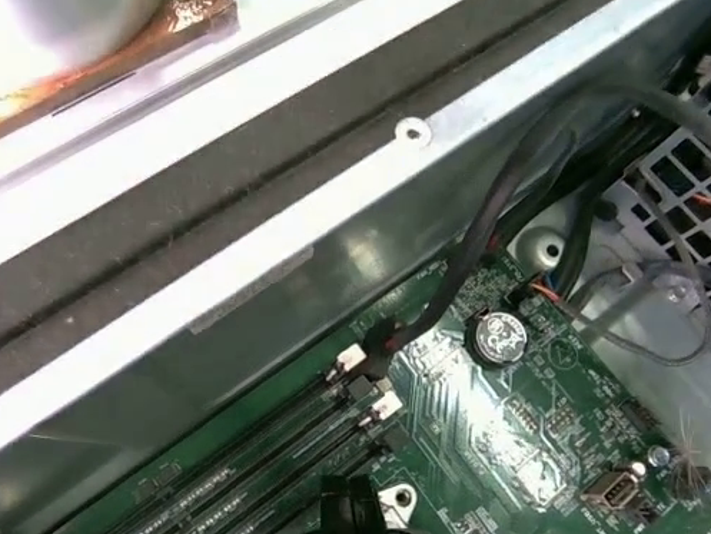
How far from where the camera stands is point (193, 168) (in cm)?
7.0

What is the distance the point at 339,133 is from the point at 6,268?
44 mm

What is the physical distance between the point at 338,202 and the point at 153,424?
0.122 metres

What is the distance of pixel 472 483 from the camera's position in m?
0.208

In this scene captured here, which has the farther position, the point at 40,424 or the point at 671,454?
the point at 671,454

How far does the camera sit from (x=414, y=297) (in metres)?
0.229

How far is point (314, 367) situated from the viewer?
0.698 ft

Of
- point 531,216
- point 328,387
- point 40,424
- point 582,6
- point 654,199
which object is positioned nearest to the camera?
point 40,424

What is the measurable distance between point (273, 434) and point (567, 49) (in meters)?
0.162

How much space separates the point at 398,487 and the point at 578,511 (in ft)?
0.221

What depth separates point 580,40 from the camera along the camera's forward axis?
8.8 centimetres

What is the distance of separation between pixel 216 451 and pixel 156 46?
0.618 feet

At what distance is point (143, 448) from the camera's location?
180 mm

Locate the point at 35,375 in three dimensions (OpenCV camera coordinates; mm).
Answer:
(-36, 12, 62)

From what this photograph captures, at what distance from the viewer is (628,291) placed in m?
0.258

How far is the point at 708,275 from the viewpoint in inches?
9.47

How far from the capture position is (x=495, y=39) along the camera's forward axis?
0.281ft

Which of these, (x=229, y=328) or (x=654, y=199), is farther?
(x=654, y=199)

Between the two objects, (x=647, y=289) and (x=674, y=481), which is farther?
(x=647, y=289)

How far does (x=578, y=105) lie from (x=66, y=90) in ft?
0.722

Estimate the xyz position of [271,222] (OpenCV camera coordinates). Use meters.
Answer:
(-0.011, -0.006, 0.071)

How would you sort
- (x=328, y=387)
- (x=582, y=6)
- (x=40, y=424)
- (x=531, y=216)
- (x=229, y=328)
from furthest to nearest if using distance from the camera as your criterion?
(x=531, y=216) → (x=328, y=387) → (x=229, y=328) → (x=582, y=6) → (x=40, y=424)

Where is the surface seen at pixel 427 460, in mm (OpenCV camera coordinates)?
(26, 71, 208)
